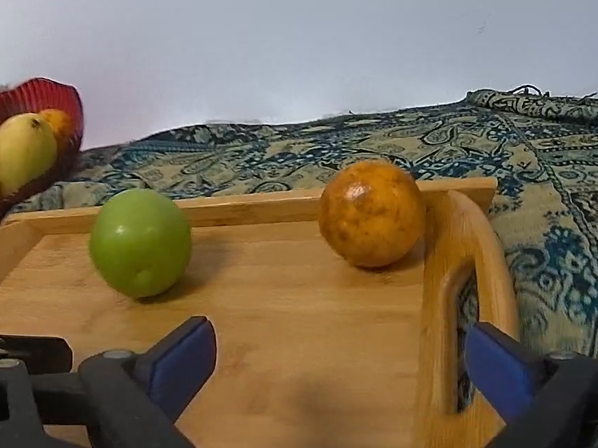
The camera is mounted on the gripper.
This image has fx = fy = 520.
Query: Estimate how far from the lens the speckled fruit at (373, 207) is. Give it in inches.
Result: 9.7 in
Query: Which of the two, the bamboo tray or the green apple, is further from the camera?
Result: The green apple
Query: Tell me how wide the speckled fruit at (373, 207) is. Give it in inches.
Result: 2.1 in
